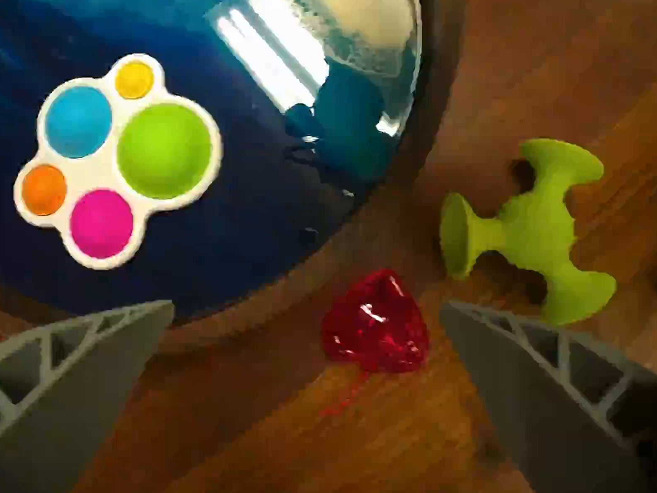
To grasp the red heart at x=373, y=327, the gripper must open about 60 millimetres.
The red heart at x=373, y=327 sits 236 millimetres from the camera.
